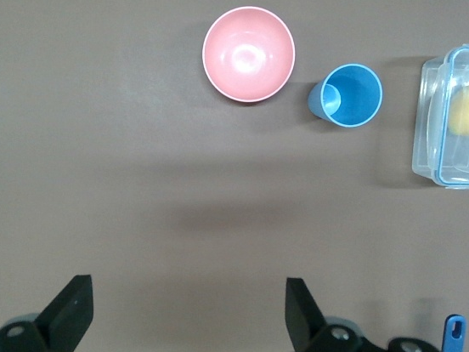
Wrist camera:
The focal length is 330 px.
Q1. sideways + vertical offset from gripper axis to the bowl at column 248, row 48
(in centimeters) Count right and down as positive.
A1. [+6.9, -19.8]

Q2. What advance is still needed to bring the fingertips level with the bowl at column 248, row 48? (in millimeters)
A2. 374

